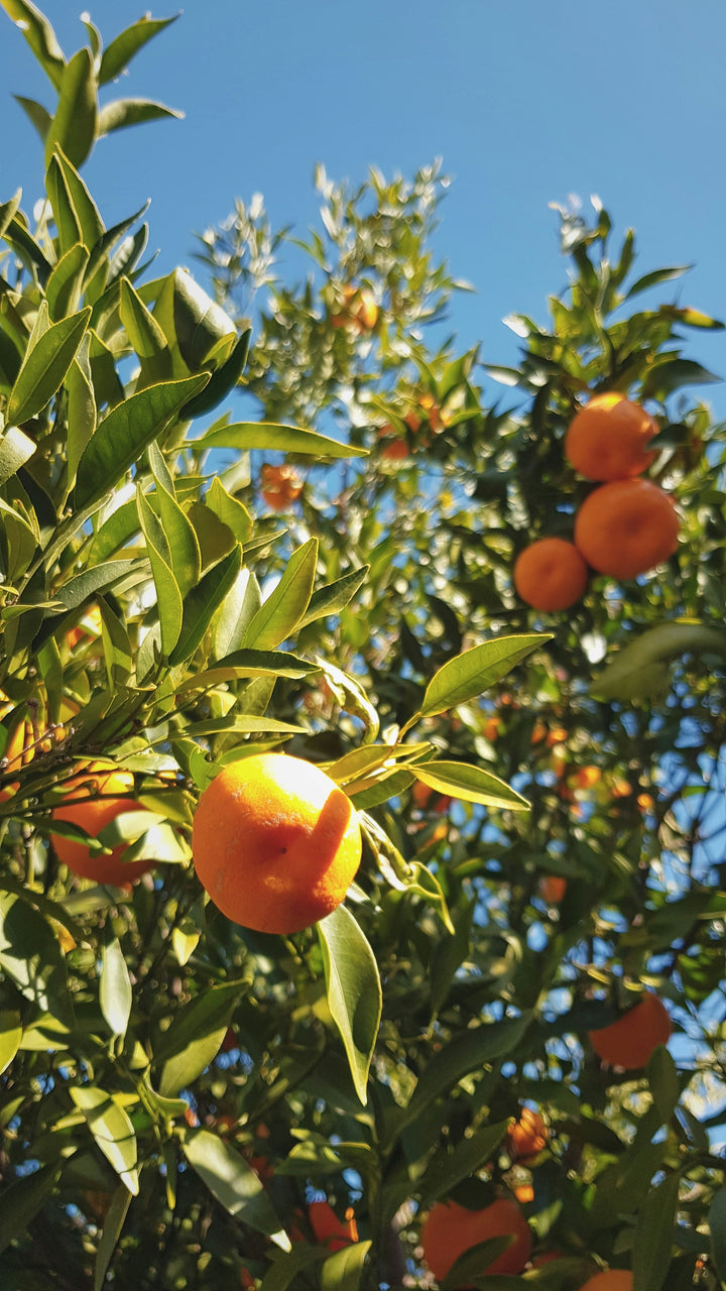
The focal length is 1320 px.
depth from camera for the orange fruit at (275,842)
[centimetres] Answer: 45.7 centimetres.
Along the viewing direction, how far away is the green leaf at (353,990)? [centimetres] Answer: 48.5 centimetres.
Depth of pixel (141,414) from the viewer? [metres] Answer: 0.434 metres.
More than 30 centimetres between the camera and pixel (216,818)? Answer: Yep.
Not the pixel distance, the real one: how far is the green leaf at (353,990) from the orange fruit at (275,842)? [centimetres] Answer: 7.0 centimetres.
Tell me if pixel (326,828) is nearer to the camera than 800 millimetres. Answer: Yep.
